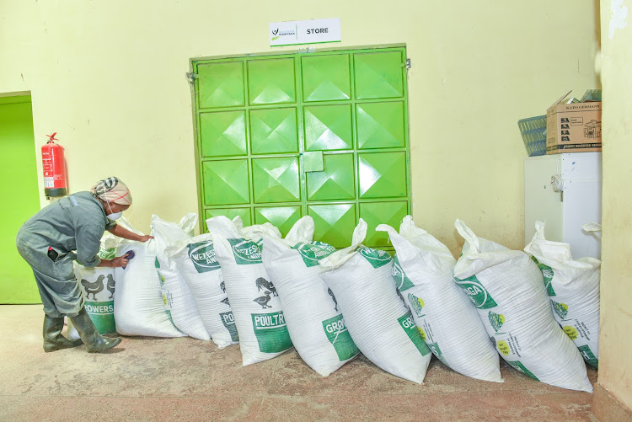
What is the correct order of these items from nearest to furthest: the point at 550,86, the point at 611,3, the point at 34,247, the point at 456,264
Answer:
the point at 611,3 → the point at 456,264 → the point at 34,247 → the point at 550,86

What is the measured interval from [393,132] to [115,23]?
2359 mm

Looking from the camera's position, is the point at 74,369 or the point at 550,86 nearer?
the point at 74,369

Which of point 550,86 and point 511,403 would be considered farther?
point 550,86

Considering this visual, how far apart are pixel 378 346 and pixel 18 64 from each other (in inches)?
142

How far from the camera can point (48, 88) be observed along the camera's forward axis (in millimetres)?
3582

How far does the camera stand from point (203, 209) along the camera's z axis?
3.56m

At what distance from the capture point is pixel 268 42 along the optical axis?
3.38 meters

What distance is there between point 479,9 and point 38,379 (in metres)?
3.75

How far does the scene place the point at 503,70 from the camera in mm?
3244

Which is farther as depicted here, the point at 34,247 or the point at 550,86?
the point at 550,86

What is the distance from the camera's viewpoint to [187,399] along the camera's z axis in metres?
2.17

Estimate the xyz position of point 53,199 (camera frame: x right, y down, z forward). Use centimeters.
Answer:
(-217, -10, 363)

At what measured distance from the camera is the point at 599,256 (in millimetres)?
2611

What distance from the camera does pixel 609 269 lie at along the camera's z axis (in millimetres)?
1817

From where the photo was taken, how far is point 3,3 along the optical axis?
11.7 feet

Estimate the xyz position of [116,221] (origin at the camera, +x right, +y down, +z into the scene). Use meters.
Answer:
(-1.47, 0.07, 3.23)

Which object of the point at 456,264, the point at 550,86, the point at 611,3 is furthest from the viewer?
the point at 550,86

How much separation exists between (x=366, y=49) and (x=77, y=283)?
2611 millimetres

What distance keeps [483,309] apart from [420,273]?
358 millimetres

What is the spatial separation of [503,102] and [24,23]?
151 inches

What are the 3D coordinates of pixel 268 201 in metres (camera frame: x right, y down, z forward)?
(-0.38, -0.07, 3.50)

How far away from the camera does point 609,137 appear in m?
1.79
